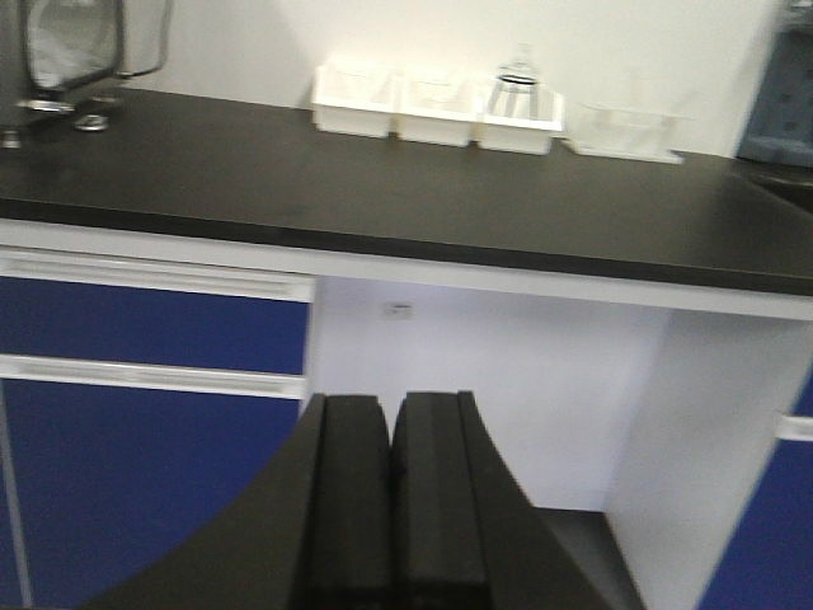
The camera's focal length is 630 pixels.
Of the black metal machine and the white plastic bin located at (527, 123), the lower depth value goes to the black metal machine.
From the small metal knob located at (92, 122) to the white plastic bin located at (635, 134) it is 101 centimeters.
